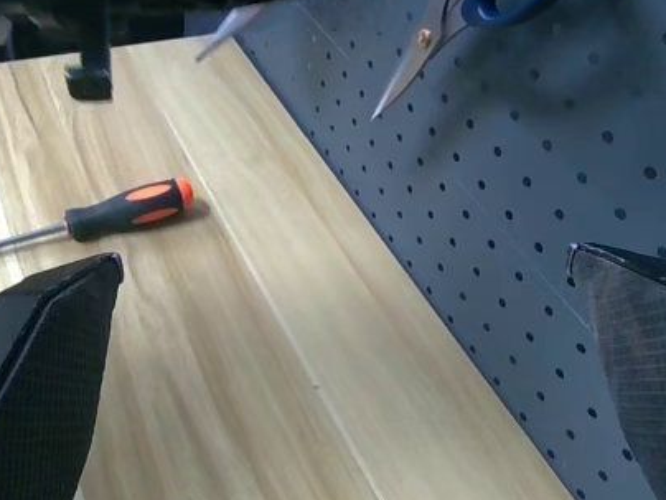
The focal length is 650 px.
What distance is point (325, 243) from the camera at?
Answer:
Roughly 45.6 centimetres
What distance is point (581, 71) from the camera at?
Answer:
Roughly 28.2 centimetres
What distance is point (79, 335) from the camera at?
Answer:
Roughly 8.6 centimetres
